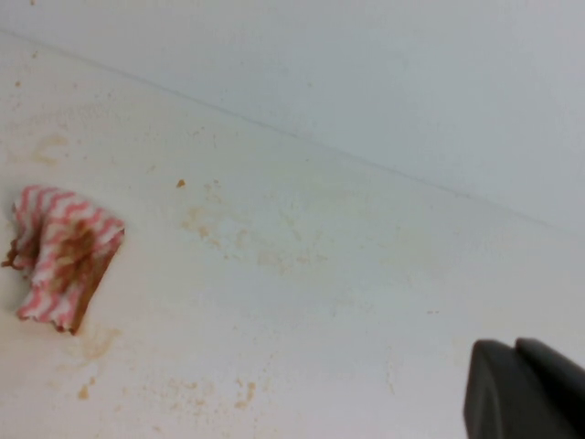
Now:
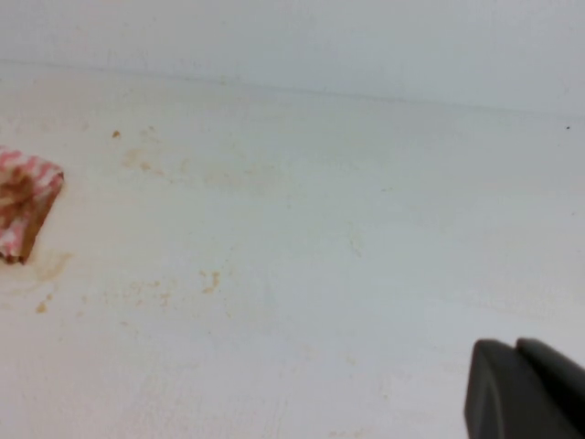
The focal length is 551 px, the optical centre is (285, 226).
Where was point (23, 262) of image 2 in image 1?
[73, 332]
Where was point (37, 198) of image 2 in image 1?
[95, 255]
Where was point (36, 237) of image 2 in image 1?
[88, 304]
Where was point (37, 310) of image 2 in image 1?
[80, 395]
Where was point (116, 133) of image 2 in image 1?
[181, 182]
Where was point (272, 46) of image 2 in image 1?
[355, 117]
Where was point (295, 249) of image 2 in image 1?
[332, 370]
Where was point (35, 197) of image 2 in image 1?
[94, 254]
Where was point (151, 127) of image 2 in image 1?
[216, 181]
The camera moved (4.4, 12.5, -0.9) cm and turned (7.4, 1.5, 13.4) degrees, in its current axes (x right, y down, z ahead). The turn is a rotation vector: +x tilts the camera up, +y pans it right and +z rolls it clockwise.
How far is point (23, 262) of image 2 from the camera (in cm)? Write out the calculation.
Same point in image 1: (73, 332)
Lens distortion: small
Corrected for the turn = (73, 332) rotated by (-7.4, -1.5, -13.4) degrees = (88, 460)
Parallax in y = 460 - 262 = 198 px
Pixels from centre = 460 - 226 = 234 px
Depth = (focal length · move down - pixels from centre · move ahead) / parallax = (551 · 12.5 - 234 · (-0.9)) / 198 = (6887.5 - (-210.6)) / 198 = 7098.1 / 198 = 35.8 cm
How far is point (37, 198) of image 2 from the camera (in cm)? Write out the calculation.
Same point in image 1: (95, 255)
Lens distortion: small
Corrected for the turn = (95, 255) rotated by (-7.4, -1.5, -13.4) degrees = (95, 374)
Parallax in y = 374 - 198 = 176 px
Pixels from centre = 374 - 226 = 148 px
Depth = (focal length · move down - pixels from centre · move ahead) / parallax = (551 · 12.5 - 148 · (-0.9)) / 176 = (6887.5 - (-133.2)) / 176 = 7020.7 / 176 = 39.9 cm
